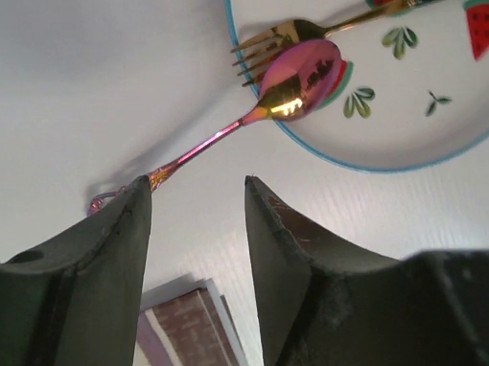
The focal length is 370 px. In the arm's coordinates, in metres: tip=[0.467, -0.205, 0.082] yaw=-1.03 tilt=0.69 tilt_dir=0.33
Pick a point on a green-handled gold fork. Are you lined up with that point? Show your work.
Green-handled gold fork: pixel (291, 32)
Going straight down, the gripper lands at: (178, 148)
Gap right in the image ≈ 0.061 m
Gap up in the image ≈ 0.063 m
Image right, in the arm's axes = (cos(yaw), sin(yaw)) = (cos(-1.03), sin(-1.03)) = (0.515, -0.857)
Image up, in the arm's axes = (-sin(yaw), cos(yaw)) = (0.857, 0.515)
Move = gap right × image right + gap up × image up = 0.061 × (0.515, -0.857) + 0.063 × (0.857, 0.515) = (0.085, -0.020) m
New position = tip + move = (0.467, -0.205) + (0.085, -0.020) = (0.552, -0.225) m
Length of the move = √(0.085² + (-0.020)²) = 0.087 m
Lined up (within 0.02 m)? 0.087 ≥ 0.02, so no
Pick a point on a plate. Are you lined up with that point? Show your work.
Plate: pixel (417, 98)
Going straight down, the gripper lands at: (178, 148)
Gap right in the image ≈ 0.144 m
Gap up in the image ≈ 0.026 m
Image right, in the arm's axes = (cos(yaw), sin(yaw)) = (cos(-1.03), sin(-1.03)) = (0.515, -0.857)
Image up, in the arm's axes = (-sin(yaw), cos(yaw)) = (0.857, 0.515)
Move = gap right × image right + gap up × image up = 0.144 × (0.515, -0.857) + 0.026 × (0.857, 0.515) = (0.096, -0.110) m
New position = tip + move = (0.467, -0.205) + (0.096, -0.110) = (0.563, -0.315) m
Length of the move = √(0.096² + (-0.110)²) = 0.146 m
Lined up (within 0.02 m)? 0.146 ≥ 0.02, so no
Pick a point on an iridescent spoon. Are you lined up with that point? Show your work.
Iridescent spoon: pixel (300, 79)
Going straight down, the gripper lands at: (178, 148)
Gap right in the image ≈ 0.062 m
Gap up in the image ≈ 0.039 m
Image right, in the arm's axes = (cos(yaw), sin(yaw)) = (cos(-1.03), sin(-1.03)) = (0.515, -0.857)
Image up, in the arm's axes = (-sin(yaw), cos(yaw)) = (0.857, 0.515)
Move = gap right × image right + gap up × image up = 0.062 × (0.515, -0.857) + 0.039 × (0.857, 0.515) = (0.065, -0.033) m
New position = tip + move = (0.467, -0.205) + (0.065, -0.033) = (0.532, -0.238) m
Length of the move = √(0.065² + (-0.033)²) = 0.073 m
Lined up (within 0.02 m)? 0.073 ≥ 0.02, so no
